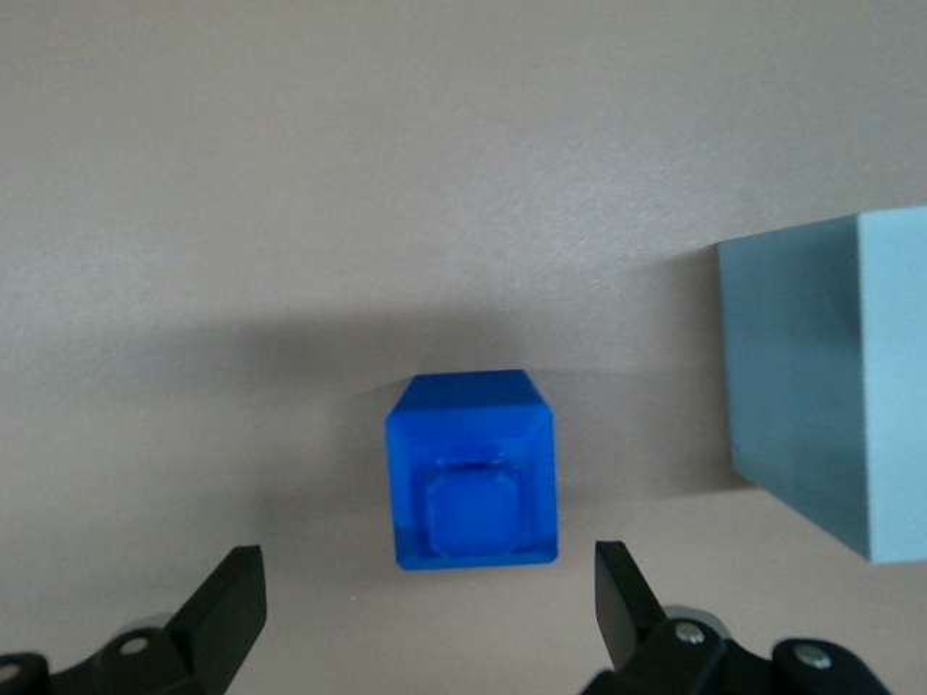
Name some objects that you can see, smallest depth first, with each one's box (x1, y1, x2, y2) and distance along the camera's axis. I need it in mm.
blue plastic cube: [385, 371, 558, 569], 146 mm
blue plastic cube: [720, 207, 927, 562], 149 mm

